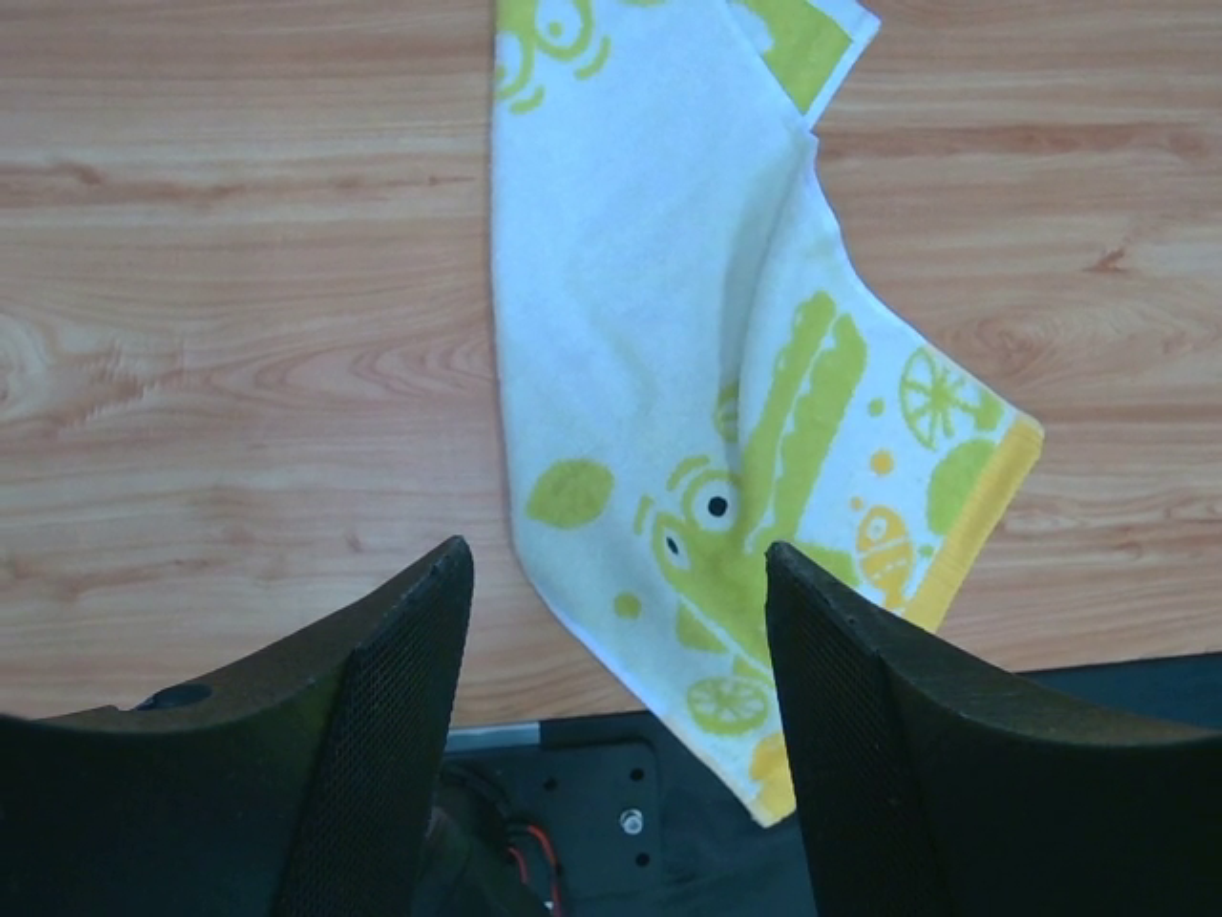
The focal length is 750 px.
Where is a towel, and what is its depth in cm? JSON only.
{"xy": [715, 400], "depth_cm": 34.8}
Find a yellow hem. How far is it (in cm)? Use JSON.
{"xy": [1020, 447], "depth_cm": 36.2}
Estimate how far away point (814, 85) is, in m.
0.350
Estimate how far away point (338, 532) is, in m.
0.334
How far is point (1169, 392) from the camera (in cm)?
37.5
